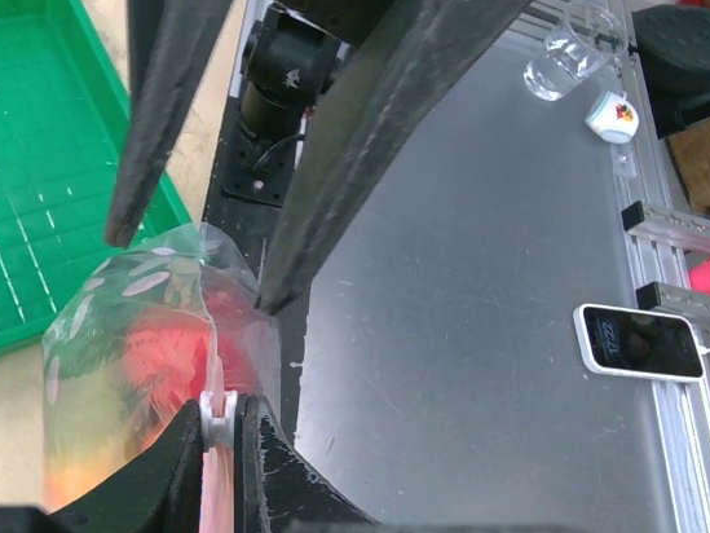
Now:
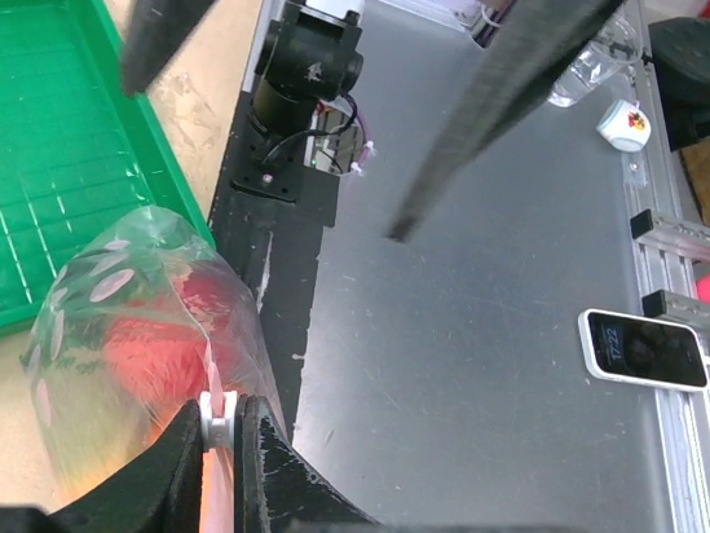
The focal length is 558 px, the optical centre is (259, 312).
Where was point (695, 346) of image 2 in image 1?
[689, 336]
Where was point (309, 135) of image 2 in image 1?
[298, 139]
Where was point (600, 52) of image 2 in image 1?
[585, 44]
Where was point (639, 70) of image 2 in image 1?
[625, 61]
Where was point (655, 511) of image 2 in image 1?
[656, 504]
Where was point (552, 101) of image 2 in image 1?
[540, 95]
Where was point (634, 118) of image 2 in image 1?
[622, 109]
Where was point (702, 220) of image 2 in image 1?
[690, 206]
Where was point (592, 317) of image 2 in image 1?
[588, 312]
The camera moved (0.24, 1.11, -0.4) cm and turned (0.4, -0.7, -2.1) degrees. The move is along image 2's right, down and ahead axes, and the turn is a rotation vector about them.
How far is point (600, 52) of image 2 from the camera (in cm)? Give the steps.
Match in image 1: (585, 44)
Lens distortion: small
With the camera's turn undone = (585, 44) rotated by (-0.4, 0.7, 2.1) degrees = (603, 59)
Shift in y = 59 − 52 = 7 px, too small to triangulate
Estimated depth ≈ 67.9 cm
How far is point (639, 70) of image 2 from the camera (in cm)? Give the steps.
Match in image 1: (625, 61)
Lens distortion: small
With the camera's turn undone = (625, 61) rotated by (-0.4, 0.7, 2.1) degrees = (643, 77)
Shift in y = 77 − 70 = 7 px, too small to triangulate
Estimated depth ≈ 81.1 cm
